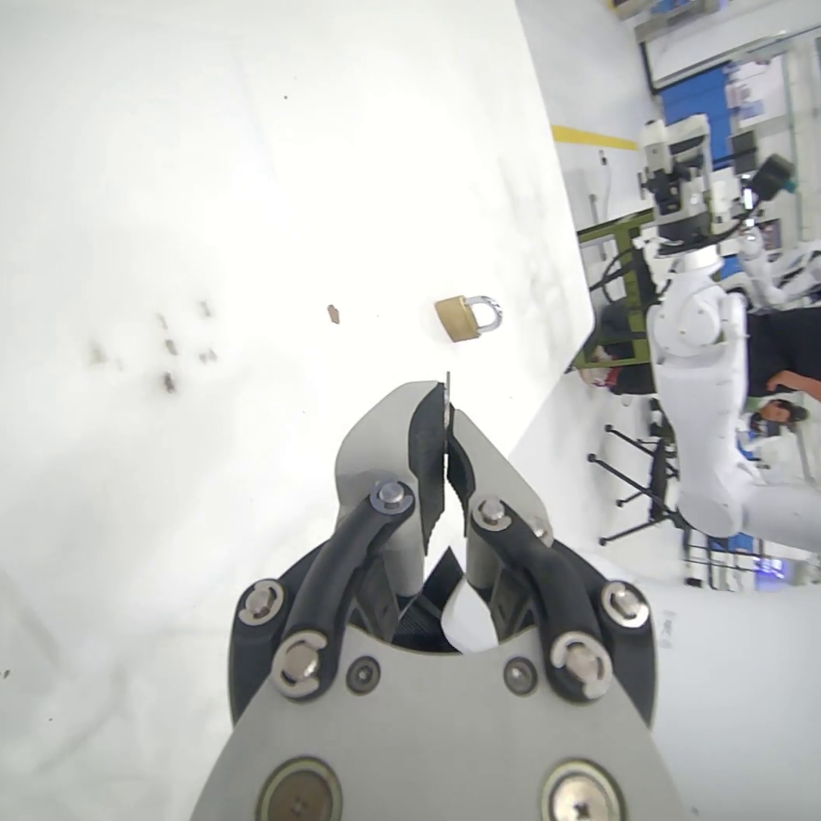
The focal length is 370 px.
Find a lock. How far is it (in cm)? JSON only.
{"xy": [456, 315], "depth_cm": 35.9}
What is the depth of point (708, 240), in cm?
42.5
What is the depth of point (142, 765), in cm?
16.9
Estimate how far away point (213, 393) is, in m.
0.206
